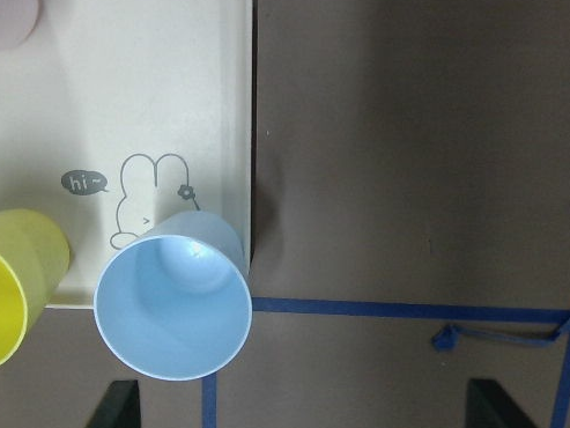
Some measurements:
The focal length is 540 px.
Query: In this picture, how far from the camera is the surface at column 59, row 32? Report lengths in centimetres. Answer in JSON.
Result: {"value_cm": 30.1}
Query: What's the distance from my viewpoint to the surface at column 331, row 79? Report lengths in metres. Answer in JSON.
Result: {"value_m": 0.311}
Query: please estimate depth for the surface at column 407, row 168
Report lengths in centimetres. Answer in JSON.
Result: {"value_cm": 32.6}
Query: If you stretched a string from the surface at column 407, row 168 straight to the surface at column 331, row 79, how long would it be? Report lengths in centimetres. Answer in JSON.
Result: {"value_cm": 7.1}
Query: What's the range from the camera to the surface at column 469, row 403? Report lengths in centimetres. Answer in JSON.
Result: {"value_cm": 14.7}
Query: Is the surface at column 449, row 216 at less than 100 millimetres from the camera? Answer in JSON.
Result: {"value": false}
